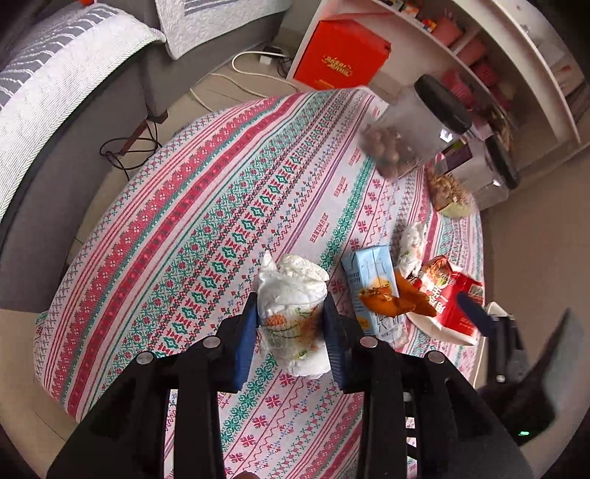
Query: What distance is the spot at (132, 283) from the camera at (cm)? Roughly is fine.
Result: 18 centimeters
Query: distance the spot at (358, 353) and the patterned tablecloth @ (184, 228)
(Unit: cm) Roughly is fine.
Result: 20 centimeters
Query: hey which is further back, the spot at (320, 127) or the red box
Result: The red box
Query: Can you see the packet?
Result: Yep
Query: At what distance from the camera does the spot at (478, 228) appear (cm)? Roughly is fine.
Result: 39 centimeters
